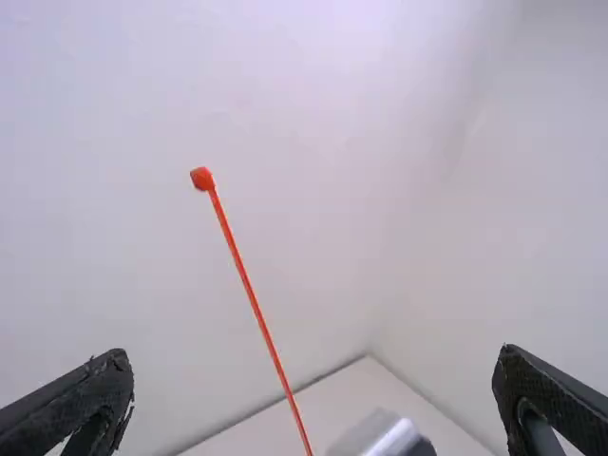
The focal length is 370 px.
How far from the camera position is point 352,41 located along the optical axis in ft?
1.678

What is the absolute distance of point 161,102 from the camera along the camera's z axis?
0.365 m

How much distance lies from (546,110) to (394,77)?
0.450m

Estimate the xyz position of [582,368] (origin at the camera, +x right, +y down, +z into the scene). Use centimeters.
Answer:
(57.6, 29.1, 78.2)

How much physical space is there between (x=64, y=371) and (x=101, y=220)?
0.606 ft

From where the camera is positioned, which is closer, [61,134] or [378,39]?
[61,134]

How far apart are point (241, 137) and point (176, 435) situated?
49.4 centimetres

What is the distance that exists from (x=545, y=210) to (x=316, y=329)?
578 mm

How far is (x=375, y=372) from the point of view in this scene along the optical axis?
1.025 meters

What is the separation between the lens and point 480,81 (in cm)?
86.3

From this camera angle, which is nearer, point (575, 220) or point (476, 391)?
point (575, 220)

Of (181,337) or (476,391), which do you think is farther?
(476,391)

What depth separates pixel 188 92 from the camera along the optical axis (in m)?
0.379

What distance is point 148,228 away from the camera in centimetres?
41.4

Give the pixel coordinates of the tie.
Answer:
(253,299)

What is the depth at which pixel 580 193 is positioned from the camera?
0.790 metres

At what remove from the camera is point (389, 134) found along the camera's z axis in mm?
681

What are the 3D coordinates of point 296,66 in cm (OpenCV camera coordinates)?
(-1.9, -20.7, 46.2)
